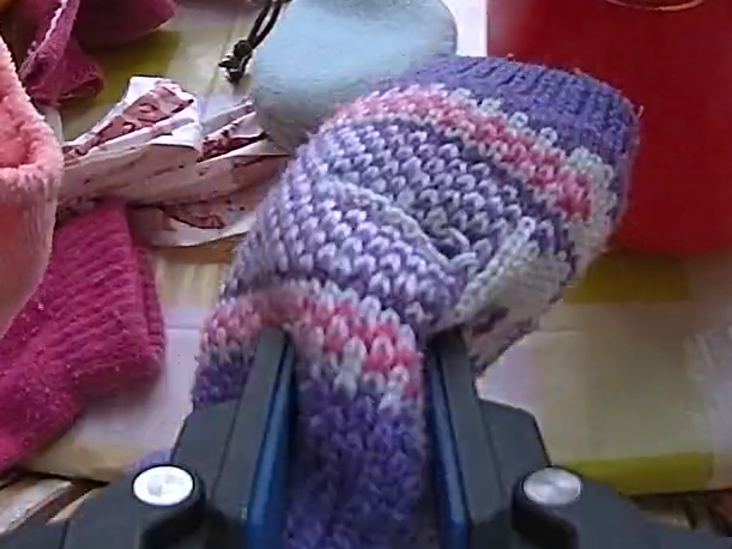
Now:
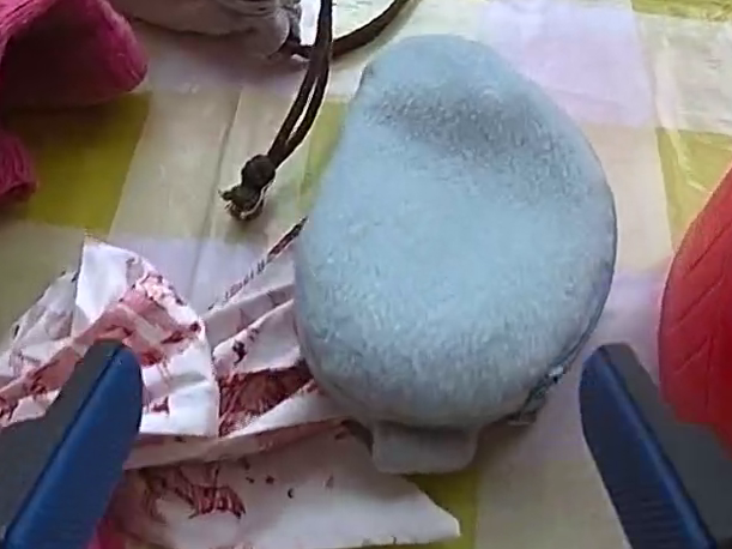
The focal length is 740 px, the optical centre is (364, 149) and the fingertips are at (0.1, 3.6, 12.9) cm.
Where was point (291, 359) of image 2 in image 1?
[257, 133]
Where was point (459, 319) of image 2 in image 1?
[339, 73]
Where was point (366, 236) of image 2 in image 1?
[289, 46]
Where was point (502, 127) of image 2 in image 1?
out of view
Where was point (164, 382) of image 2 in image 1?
[169, 125]
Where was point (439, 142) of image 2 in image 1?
[343, 10]
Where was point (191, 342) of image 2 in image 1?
[187, 108]
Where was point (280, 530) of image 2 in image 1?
[243, 221]
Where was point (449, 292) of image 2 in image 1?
[335, 64]
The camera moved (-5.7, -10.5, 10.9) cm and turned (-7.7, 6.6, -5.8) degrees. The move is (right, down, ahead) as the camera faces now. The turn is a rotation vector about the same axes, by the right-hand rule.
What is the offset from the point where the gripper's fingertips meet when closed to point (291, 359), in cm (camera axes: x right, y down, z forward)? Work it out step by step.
Match in image 1: (257, 133)
Lens distortion: small
With the camera's turn undone = (257, 133) rotated by (7.7, -6.6, 5.8) degrees = (174, 15)
Disparity in y = 15 - 359 = -344 px
Pixels from centre = 15 - 149 = -134 px
Depth = (focal length × move down - pixels from centre × move ahead) / disparity = (740 × (-10.5) - (-134) × 10.9) / (-344) = (-7770 - (-1460.6)) / (-344) = -6309.4 / (-344) = 18.3 cm
Right of the camera = (x - centre x) × depth / focal length = (291 - 364) × 18.3 / 740 = -1.8 cm
Down from the camera = (y - centre y) × depth / focal length = (359 - 149) × 18.3 / 740 = 5.2 cm
From the fingertips = (right, down, depth) - fingertips = (-1.8, 5.2, 18.3) - (0.1, 3.6, 12.9) = (-1.9, 1.6, 5.4) cm
Is that point where the fingertips would close? no
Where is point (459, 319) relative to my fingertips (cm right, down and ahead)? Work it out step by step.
Match in image 1: (339, 73)
Lens distortion: small
With the camera's turn undone = (339, 73) rotated by (7.7, -6.6, 5.8) degrees = (265, -37)
Disparity in y = -37 - 319 = -356 px
Pixels from centre = -37 - 149 = -186 px
Depth = (focal length × move down - pixels from centre × move ahead) / disparity = (740 × (-10.5) - (-186) × 10.9) / (-356) = (-7770 - (-2027.4)) / (-356) = -5742.6 / (-356) = 16.1 cm
Right of the camera = (x - centre x) × depth / focal length = (459 - 364) × 16.1 / 740 = 2.1 cm
Down from the camera = (y - centre y) × depth / focal length = (319 - 149) × 16.1 / 740 = 3.7 cm
From the fingertips = (right, down, depth) - fingertips = (2.1, 3.7, 16.1) - (0.1, 3.6, 12.9) = (2.0, 0.1, 3.2) cm
Is that point where the fingertips would close? no
